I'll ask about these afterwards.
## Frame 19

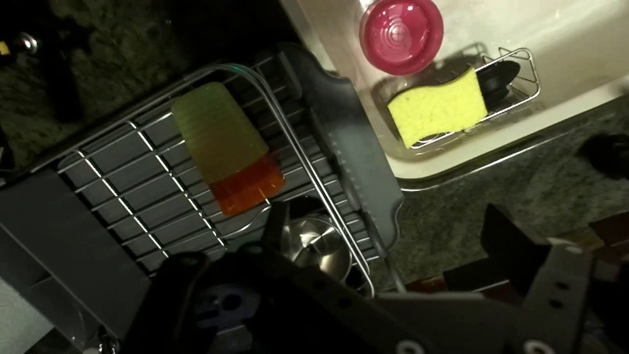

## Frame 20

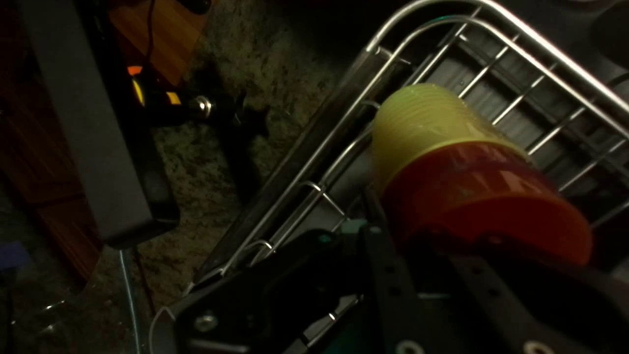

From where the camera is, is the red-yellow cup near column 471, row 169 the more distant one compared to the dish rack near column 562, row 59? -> Nope.
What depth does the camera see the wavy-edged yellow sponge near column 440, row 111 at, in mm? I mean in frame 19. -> 475 millimeters.
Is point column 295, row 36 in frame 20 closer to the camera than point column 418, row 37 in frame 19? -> Yep.
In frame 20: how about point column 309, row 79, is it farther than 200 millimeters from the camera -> Yep.
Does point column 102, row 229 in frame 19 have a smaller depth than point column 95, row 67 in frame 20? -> Nope.
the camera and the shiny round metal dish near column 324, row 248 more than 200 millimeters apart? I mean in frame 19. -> Yep.
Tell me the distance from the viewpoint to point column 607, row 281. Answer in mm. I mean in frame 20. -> 100 millimeters.
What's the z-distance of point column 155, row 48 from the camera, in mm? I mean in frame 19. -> 427 millimeters.
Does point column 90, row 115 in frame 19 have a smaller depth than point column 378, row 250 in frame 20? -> Nope.
